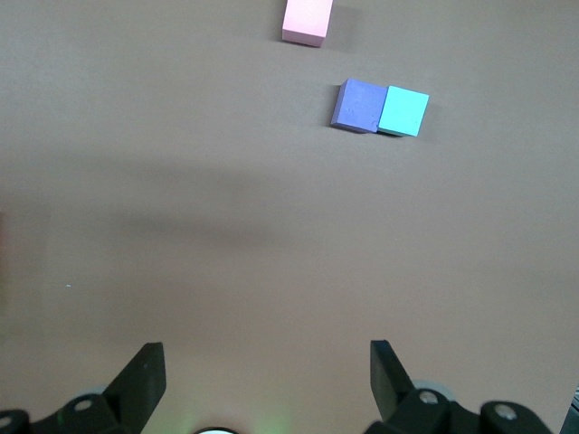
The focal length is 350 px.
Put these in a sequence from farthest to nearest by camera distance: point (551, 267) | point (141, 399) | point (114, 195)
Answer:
point (551, 267)
point (114, 195)
point (141, 399)

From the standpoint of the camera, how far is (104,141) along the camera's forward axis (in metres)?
0.551

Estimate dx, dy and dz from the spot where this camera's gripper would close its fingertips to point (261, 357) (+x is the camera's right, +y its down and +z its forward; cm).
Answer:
(-4.4, 19.7, 47.9)

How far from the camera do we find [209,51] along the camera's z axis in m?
0.524

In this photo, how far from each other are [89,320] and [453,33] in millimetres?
769

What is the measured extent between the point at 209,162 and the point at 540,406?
2.550 ft

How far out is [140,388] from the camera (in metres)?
0.125

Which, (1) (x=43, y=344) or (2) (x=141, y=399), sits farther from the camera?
(1) (x=43, y=344)

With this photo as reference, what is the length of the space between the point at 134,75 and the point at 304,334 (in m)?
0.515

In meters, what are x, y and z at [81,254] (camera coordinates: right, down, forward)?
(-0.358, 0.061, 0.592)

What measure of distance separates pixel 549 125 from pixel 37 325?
93.6 cm

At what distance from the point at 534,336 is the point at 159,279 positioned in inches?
27.13

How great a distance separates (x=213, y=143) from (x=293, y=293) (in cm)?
28.8

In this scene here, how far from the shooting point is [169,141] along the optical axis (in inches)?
21.78

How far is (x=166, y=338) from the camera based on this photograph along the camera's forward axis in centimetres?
63.1

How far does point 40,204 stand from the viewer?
1.875 ft

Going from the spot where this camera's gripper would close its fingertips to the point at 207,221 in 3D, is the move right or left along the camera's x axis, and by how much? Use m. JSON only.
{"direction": "left", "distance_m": 0.129}

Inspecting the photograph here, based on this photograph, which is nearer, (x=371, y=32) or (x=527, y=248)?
(x=371, y=32)

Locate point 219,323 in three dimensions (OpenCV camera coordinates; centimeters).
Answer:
(-12.9, 18.8, 62.6)

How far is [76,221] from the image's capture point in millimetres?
579

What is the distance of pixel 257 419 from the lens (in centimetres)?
67.4

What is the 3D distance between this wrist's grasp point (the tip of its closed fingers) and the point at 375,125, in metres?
0.404

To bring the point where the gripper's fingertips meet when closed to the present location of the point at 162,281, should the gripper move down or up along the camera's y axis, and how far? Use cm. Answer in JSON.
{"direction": "down", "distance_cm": 5.0}

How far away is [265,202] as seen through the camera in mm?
578

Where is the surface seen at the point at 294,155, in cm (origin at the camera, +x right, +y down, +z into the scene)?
(0.5, -10.2, 56.2)

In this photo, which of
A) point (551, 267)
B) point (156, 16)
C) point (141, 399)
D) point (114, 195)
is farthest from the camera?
point (551, 267)
